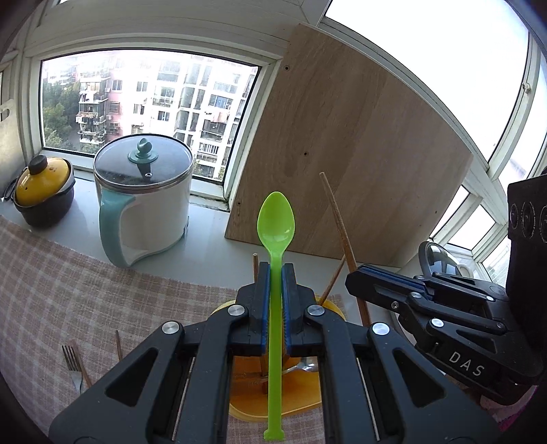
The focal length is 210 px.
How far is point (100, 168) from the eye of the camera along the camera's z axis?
214mm

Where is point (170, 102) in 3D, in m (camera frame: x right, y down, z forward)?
(-0.217, -0.238, 0.357)

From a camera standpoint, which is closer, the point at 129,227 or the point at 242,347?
the point at 242,347

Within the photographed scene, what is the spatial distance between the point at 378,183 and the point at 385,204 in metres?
0.058

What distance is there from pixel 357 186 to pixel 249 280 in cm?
26.9

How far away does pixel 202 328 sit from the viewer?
0.069 metres

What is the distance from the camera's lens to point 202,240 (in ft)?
1.272

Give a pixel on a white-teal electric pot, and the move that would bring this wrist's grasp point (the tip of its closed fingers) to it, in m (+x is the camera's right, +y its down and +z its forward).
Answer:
(144, 198), offset (-0.165, -0.056, 0.101)

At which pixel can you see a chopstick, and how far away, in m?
(118, 345), 0.186 m

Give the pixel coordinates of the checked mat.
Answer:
(68, 290)

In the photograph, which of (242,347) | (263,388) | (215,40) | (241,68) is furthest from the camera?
(241,68)

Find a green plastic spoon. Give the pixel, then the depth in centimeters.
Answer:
[275, 222], 14.0 centimeters

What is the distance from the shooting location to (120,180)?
0.701ft

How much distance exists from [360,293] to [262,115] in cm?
27.8

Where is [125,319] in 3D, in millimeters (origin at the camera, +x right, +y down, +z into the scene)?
(-214, 149, 220)

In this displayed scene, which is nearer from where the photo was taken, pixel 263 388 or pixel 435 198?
pixel 263 388

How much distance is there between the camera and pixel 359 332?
68 millimetres

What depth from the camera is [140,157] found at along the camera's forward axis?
259 millimetres

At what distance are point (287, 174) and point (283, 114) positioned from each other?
10.2cm

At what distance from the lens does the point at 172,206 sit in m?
0.283

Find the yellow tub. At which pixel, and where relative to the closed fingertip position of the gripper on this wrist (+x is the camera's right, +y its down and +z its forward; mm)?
(299, 394), offset (30, 181, 54)

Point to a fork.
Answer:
[74,365]

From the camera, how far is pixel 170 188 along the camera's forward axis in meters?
0.258
